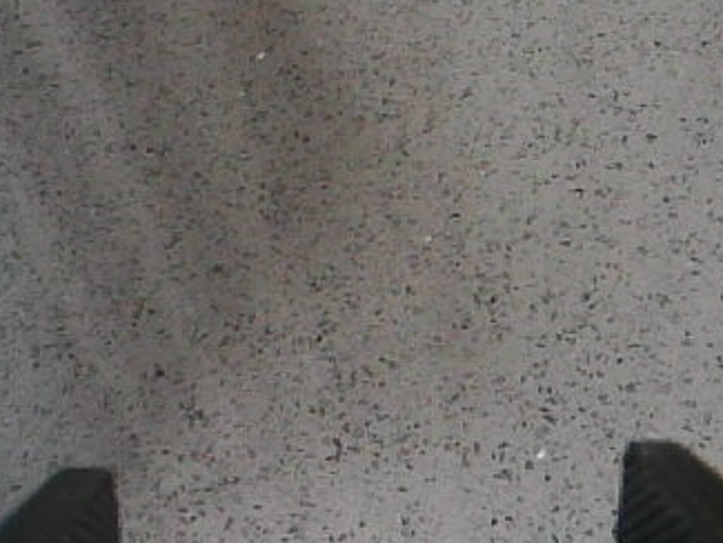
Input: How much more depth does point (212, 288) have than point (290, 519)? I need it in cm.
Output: 5.2cm
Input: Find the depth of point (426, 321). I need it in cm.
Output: 34.6cm
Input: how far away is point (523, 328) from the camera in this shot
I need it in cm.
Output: 34.0cm
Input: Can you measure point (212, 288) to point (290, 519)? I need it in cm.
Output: 8.8cm
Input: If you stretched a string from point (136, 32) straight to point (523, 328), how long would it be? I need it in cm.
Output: 21.2cm
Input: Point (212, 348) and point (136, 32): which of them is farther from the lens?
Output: Point (136, 32)
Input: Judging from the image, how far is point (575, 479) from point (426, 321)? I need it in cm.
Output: 7.0cm
